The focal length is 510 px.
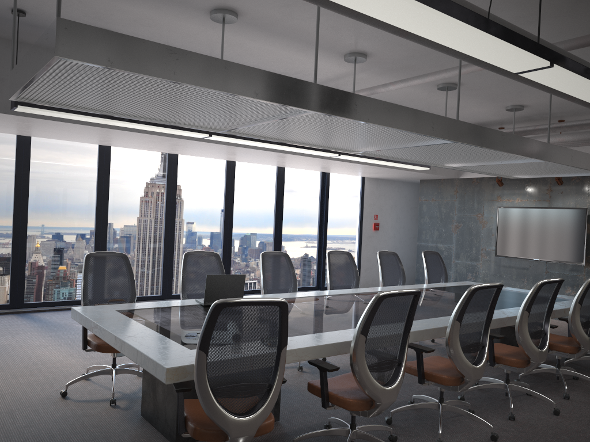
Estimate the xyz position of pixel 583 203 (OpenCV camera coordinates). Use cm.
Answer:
(486, -30, 860)

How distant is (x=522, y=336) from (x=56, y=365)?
432cm

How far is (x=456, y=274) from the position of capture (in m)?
10.5

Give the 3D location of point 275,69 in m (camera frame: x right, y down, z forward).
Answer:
(-0.23, -1.84, 6.19)

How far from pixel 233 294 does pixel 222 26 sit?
2.53 meters

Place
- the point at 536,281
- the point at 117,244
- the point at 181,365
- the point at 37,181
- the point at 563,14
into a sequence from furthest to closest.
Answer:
the point at 536,281
the point at 117,244
the point at 37,181
the point at 563,14
the point at 181,365

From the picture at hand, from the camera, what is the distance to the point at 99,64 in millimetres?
2619

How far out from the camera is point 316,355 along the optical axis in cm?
327

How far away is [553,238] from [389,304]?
6900mm

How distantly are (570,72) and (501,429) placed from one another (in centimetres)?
268

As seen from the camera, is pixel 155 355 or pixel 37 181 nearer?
pixel 155 355

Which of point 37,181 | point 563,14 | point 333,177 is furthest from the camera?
point 333,177

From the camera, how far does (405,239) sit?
12.4 m

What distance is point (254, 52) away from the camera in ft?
18.3

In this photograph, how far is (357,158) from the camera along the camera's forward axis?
7.30 metres

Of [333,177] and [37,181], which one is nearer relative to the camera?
[37,181]

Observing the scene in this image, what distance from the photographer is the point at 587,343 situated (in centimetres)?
483

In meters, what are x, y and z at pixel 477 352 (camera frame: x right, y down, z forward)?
(1.40, 1.00, 3.90)

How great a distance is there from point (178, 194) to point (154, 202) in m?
0.45

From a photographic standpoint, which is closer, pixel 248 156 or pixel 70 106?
pixel 70 106

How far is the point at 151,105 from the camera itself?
3.64m

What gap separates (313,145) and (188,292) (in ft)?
6.43

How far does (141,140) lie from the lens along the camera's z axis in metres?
7.14
